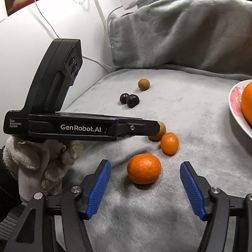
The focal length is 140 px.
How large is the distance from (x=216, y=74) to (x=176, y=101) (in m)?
0.149

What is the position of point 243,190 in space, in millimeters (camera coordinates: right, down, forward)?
(117, 67, 87)

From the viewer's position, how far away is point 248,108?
4.57 inches

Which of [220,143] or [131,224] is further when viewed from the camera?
[220,143]

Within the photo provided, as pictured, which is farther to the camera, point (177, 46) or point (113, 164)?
point (177, 46)

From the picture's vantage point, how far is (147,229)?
0.337 ft

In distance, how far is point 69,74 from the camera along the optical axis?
0.137 m

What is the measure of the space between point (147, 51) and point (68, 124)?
343mm

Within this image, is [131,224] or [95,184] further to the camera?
[131,224]

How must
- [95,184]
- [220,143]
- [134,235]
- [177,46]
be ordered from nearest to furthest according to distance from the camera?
[95,184] < [134,235] < [220,143] < [177,46]

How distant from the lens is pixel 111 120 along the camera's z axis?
11.2cm

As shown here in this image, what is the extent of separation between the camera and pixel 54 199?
0.068 metres

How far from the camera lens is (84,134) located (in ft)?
0.349

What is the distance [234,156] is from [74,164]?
231 mm

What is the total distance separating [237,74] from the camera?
8.49 inches

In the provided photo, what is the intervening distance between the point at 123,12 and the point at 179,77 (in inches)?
15.23

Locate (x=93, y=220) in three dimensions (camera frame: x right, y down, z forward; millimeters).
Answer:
(-42, 109, 127)

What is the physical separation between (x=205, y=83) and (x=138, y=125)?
0.202 m

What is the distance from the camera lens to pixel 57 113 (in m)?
0.117

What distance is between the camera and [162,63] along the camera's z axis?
0.350 metres

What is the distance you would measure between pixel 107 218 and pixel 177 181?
0.088 m

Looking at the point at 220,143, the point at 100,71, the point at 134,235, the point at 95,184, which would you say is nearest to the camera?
the point at 95,184

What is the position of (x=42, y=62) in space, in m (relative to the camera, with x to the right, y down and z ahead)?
(-0.082, -0.059, 0.101)
